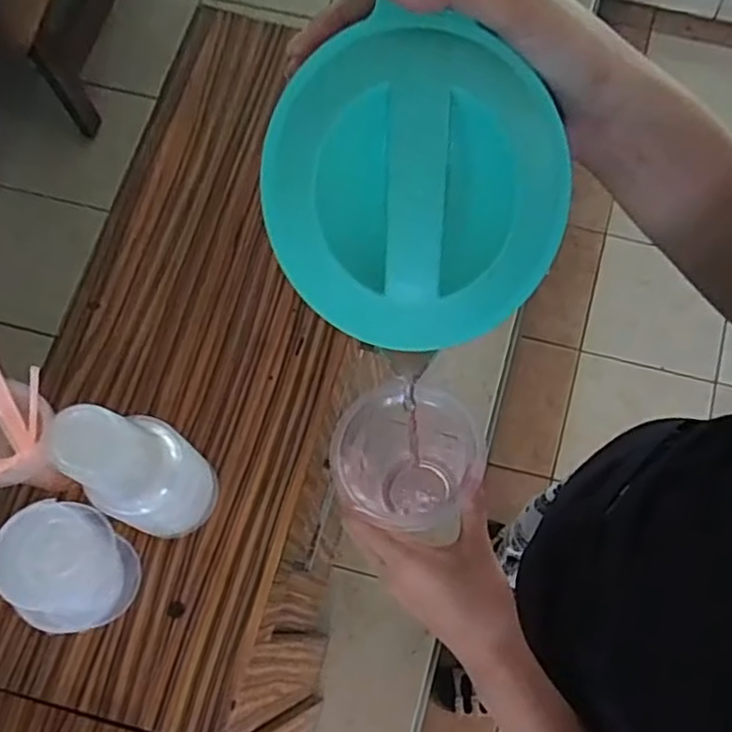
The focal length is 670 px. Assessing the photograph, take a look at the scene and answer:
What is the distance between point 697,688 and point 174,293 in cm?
65.1

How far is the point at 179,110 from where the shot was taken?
860mm

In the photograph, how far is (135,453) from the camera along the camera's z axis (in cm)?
53.4

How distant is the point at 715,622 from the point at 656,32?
1751 millimetres

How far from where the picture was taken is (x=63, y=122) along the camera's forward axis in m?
1.516

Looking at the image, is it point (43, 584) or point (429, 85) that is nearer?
point (429, 85)

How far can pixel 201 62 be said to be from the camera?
0.868 metres

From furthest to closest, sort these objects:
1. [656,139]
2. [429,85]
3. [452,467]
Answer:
[452,467] → [656,139] → [429,85]

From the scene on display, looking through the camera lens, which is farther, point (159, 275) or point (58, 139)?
point (58, 139)

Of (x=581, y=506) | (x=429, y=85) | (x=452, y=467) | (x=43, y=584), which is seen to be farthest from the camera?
(x=43, y=584)

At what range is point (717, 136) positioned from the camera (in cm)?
29.4

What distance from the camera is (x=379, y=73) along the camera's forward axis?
0.261 meters

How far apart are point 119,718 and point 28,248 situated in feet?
3.600

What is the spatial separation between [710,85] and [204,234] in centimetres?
147.7

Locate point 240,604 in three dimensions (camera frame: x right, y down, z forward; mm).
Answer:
(-120, 234, 628)

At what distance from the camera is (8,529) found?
1.975 ft

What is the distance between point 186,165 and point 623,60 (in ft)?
2.125

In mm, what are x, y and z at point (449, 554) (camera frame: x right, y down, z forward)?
(47, 109, 363)

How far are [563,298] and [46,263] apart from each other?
3.498 feet

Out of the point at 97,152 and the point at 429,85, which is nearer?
the point at 429,85

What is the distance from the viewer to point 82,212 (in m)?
1.506

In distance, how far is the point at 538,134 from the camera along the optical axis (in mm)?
266

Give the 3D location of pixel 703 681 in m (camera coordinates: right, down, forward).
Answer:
(0.152, 0.142, 0.271)
